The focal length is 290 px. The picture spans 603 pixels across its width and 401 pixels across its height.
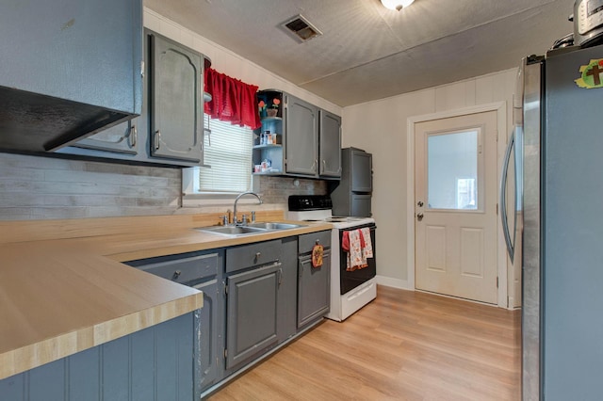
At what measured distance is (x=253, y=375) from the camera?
185cm

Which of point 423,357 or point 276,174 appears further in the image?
point 276,174

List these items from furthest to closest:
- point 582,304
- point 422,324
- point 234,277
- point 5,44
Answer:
point 422,324
point 234,277
point 582,304
point 5,44

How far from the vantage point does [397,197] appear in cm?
360

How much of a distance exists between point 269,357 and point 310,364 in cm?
30

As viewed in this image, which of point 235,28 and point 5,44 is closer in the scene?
point 5,44

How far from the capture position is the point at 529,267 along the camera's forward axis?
3.77 feet

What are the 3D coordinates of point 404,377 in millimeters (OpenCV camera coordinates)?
(661, 1137, 1831)

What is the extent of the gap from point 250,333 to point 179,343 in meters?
1.29

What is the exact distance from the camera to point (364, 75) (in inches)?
120

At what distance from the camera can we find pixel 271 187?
9.71 feet

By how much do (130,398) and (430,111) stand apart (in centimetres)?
367

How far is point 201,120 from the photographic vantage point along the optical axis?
194cm

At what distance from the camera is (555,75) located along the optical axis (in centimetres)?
111

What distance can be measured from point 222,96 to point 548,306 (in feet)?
7.87

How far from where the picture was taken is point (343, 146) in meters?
4.13

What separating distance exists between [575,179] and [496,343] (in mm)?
1769

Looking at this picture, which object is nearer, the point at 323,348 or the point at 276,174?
the point at 323,348

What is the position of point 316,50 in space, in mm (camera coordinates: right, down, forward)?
(129, -1326, 2523)

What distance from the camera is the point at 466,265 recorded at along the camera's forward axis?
10.4ft

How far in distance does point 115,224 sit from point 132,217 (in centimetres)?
11

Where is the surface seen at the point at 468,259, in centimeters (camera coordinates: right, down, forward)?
(185, 65, 316)

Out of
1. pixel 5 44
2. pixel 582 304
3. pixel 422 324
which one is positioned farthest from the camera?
pixel 422 324
